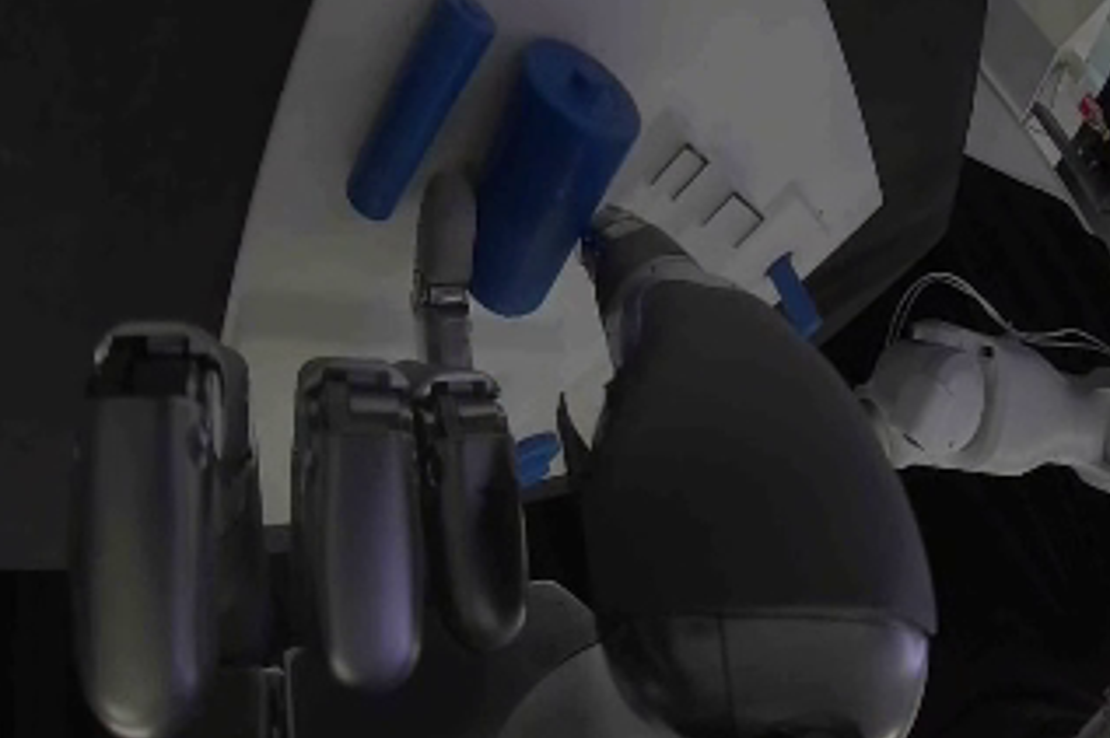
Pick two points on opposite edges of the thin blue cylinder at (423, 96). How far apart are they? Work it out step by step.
Physical size ≈ 4.7 cm
Endpoints: (364, 216), (472, 0)
Size in pixels = √((472 − 364)² + (216 − 0)²) = 241 px
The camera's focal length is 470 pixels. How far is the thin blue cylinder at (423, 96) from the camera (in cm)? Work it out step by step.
Depth = focal length × physical size / size in pixels = 470 × 4.7 / 241 = 9.2 cm
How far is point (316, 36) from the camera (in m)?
0.088
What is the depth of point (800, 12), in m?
0.130
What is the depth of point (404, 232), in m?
0.139
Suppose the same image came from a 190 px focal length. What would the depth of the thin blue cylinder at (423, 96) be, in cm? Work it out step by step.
Depth = focal length × physical size / size in pixels = 190 × 4.7 / 241 = 3.7 cm
